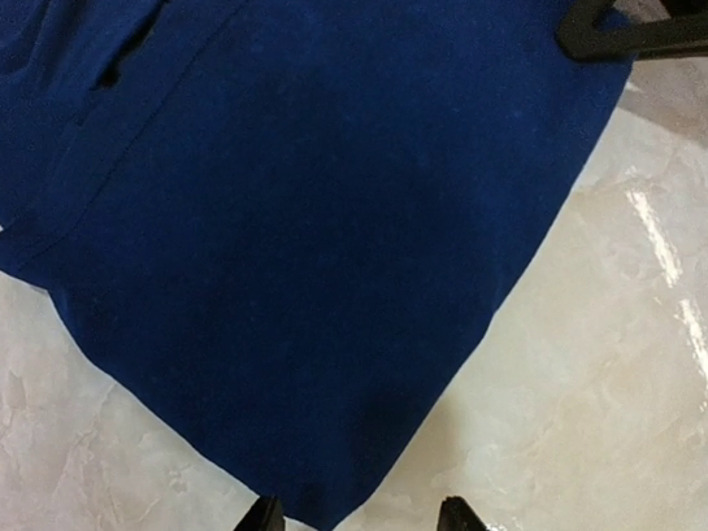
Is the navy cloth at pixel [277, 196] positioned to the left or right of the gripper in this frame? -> left
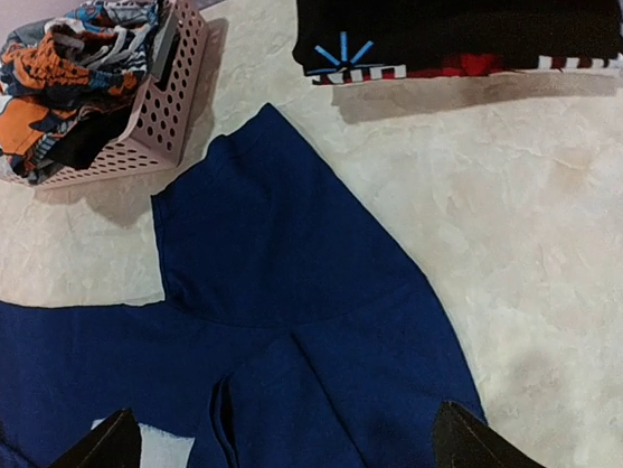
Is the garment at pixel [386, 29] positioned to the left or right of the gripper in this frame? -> right
